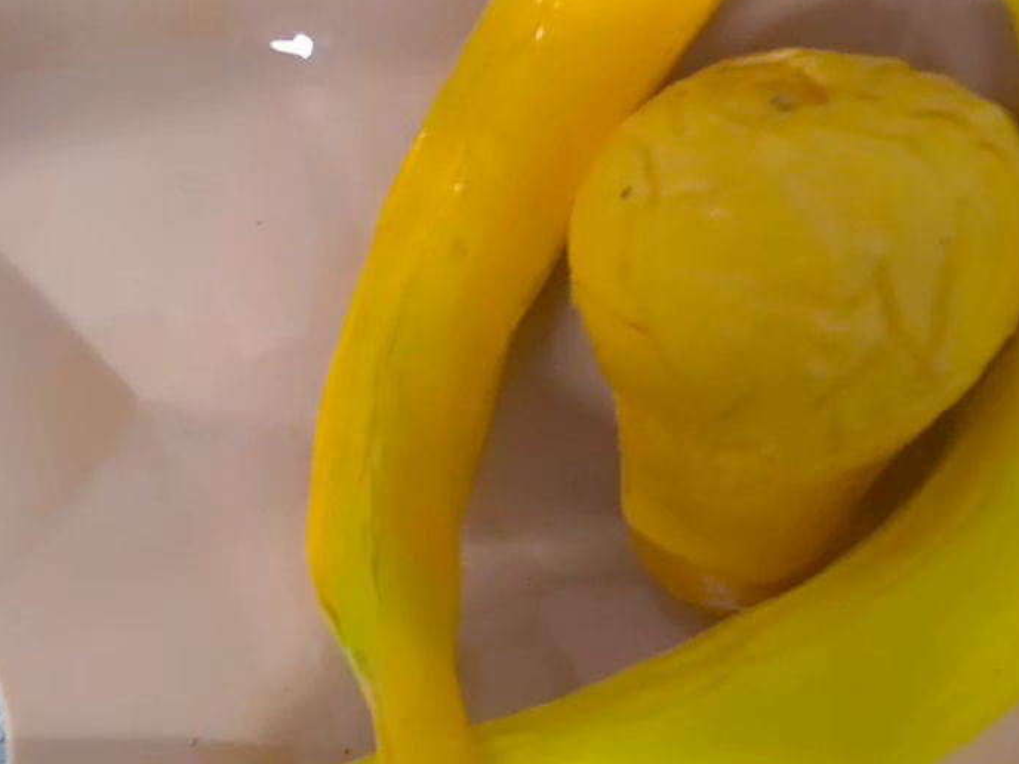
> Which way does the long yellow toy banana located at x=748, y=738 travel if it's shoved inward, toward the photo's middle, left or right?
Left.
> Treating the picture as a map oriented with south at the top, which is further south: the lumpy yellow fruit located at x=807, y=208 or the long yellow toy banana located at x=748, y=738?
The lumpy yellow fruit.
